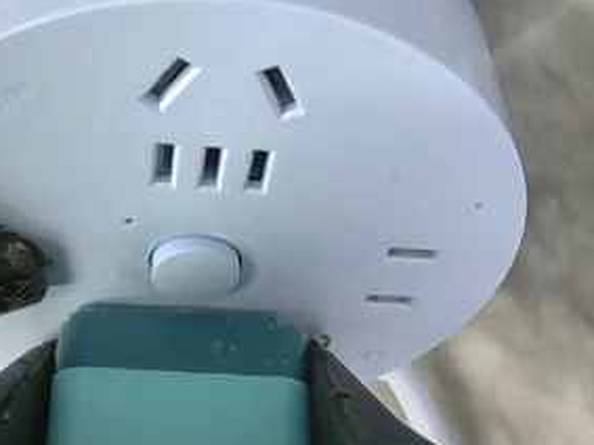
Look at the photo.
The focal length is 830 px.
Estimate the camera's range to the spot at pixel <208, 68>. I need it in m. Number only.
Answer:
0.097
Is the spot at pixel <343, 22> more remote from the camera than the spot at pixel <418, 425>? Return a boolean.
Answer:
False
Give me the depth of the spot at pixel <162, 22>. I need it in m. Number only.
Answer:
0.092
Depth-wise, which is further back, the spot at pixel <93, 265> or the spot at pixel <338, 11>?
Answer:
spot at pixel <93, 265>
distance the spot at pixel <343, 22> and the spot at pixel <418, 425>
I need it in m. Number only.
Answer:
0.131
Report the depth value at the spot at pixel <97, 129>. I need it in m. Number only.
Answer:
0.103
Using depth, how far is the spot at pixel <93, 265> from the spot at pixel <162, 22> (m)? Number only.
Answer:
0.047
